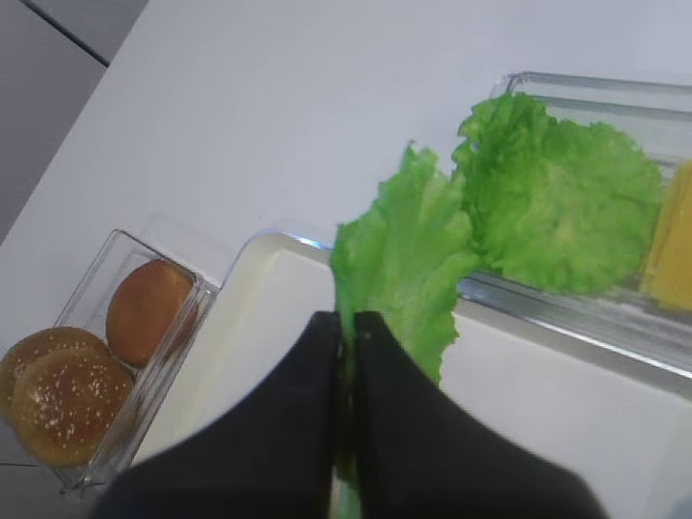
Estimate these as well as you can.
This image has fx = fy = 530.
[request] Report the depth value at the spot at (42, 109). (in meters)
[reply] Somewhere near 0.987 m.
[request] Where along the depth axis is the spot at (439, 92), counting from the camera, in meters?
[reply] 0.444 m.
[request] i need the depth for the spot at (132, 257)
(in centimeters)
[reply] Maybe 52.9 cm.
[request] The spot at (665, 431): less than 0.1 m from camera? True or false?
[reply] False.
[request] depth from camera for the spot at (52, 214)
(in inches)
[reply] Looks like 25.7 in.
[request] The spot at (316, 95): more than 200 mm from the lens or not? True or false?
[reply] True.
